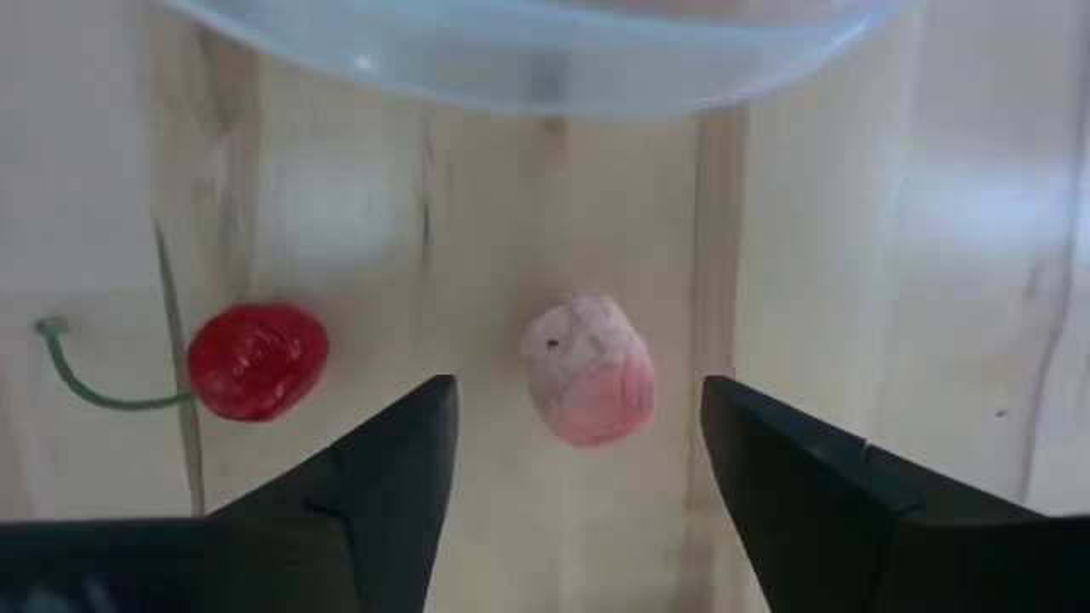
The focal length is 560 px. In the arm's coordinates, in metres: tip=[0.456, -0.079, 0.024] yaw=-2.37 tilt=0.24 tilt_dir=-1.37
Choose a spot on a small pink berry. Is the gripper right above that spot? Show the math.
Small pink berry: pixel (586, 368)
Where the gripper would land: (592, 396)
Error right in the picture: about -0.001 m
Error up in the picture: about 0.005 m
Picture right, in the arm's axes = (cos(yaw), sin(yaw)) = (cos(-2.37), sin(-2.37)) = (-0.717, -0.697)
Picture up, in the arm's axes = (-sin(yaw), cos(yaw)) = (0.697, -0.717)
Move = error right * picture right + error up * picture up = -0.001 * (-0.717, -0.697) + 0.005 * (0.697, -0.717) = (0.004, -0.003) m
Target = tip + move = (0.456, -0.079) + (0.004, -0.003) = (0.460, -0.082) m
Distance to move = sqrt(0.004^2 + (-0.003)^2) = 0.005 m
Lined up (within 0.02 m)? 0.005 < 0.02, so yes
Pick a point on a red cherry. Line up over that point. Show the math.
Red cherry: pixel (258, 361)
Where the gripper would land: (592, 396)
Error right in the picture: about -0.064 m
Error up in the picture: about 0.008 m
Picture right, in the arm's axes = (cos(yaw), sin(yaw)) = (cos(-2.37), sin(-2.37)) = (-0.717, -0.697)
Picture up, in the arm's axes = (-sin(yaw), cos(yaw)) = (0.697, -0.717)
Move = error right * picture right + error up * picture up = -0.064 * (-0.717, -0.697) + 0.008 * (0.697, -0.717) = (0.051, 0.039) m
Target = tip + move = (0.456, -0.079) + (0.051, 0.039) = (0.507, -0.040) m
Distance to move = sqrt(0.051^2 + 0.039^2) = 0.064 m
Lined up already (within 0.02 m)? 0.064 >= 0.02, so no
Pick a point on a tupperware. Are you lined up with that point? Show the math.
Tupperware: pixel (530, 50)
Where the gripper would land: (592, 396)
Error right in the picture: about -0.009 m
Error up in the picture: about 0.072 m
Picture right, in the arm's axes = (cos(yaw), sin(yaw)) = (cos(-2.37), sin(-2.37)) = (-0.717, -0.697)
Picture up, in the arm's axes = (-sin(yaw), cos(yaw)) = (0.697, -0.717)
Move = error right * picture right + error up * picture up = -0.009 * (-0.717, -0.697) + 0.072 * (0.697, -0.717) = (0.057, -0.045) m
Target = tip + move = (0.456, -0.079) + (0.057, -0.045) = (0.513, -0.124) m
Distance to move = sqrt(0.057^2 + (-0.045)^2) = 0.073 m
Lined up (within 0.02 m)? 0.073 >= 0.02, so no
